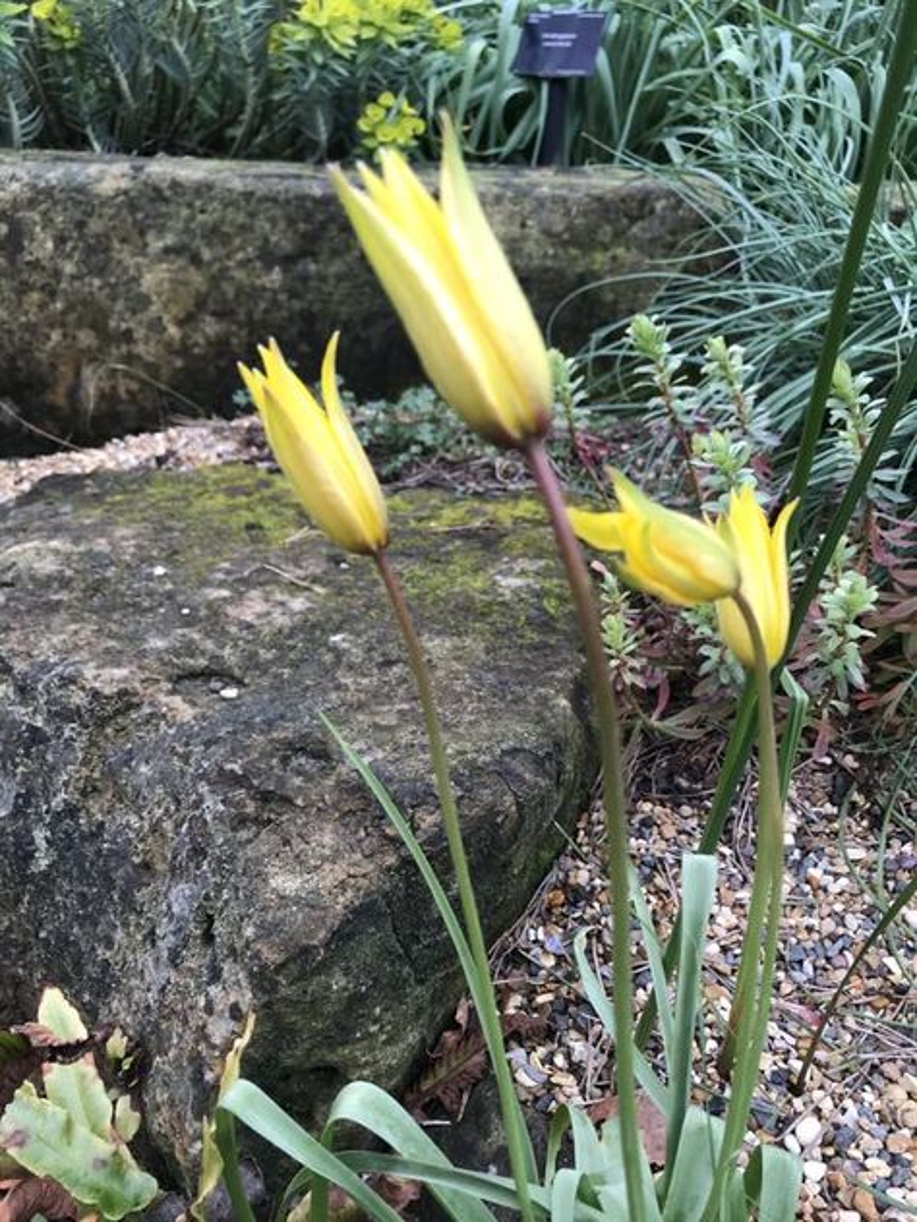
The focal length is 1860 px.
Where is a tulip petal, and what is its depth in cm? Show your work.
Position in the image: (494, 283)
Edge pixels: (443, 124), (544, 410)
Size in the image = sqrt((544 - 443)**2 + (410 - 124)**2) = 303 px
True size ~ 5.0 cm
Distance = focal length * true size / size in the image = 1860 * 5.0 / 303 = 30.7 cm
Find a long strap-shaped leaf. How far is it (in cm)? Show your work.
Position in the image: (432, 888)
Edge pixels: (320, 714), (532, 1174)
Size in the image = sqrt((532 - 320)**2 + (1174 - 714)**2) = 507 px
True size ~ 11.7 cm
Distance = focal length * true size / size in the image = 1860 * 11.7 / 507 = 42.9 cm
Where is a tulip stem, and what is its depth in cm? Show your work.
Position in the image: (755, 931)
Edge pixels: (714, 1221), (749, 606)
Size in the image = sqrt((749 - 714)**2 + (1221 - 606)**2) = 616 px
True size ~ 12.6 cm
Distance = focal length * true size / size in the image = 1860 * 12.6 / 616 = 38.0 cm
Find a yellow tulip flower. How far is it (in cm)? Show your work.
Position in the image: (455, 292)
Edge pixels: (382, 153), (529, 436)
Size in the image = sqrt((529 - 382)**2 + (436 - 153)**2) = 319 px
True size ~ 5.3 cm
Distance = focal length * true size / size in the image = 1860 * 5.3 / 319 = 30.9 cm
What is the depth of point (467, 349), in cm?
30.6
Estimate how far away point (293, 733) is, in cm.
60.3
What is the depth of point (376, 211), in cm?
30.4
